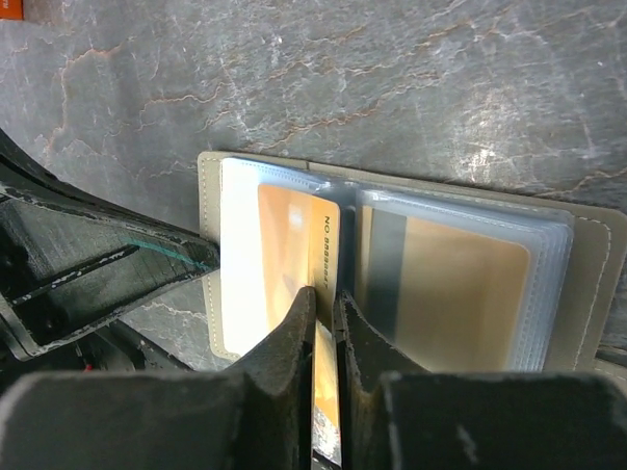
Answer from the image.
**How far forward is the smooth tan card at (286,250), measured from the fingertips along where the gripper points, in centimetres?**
2

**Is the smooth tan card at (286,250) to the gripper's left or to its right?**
left

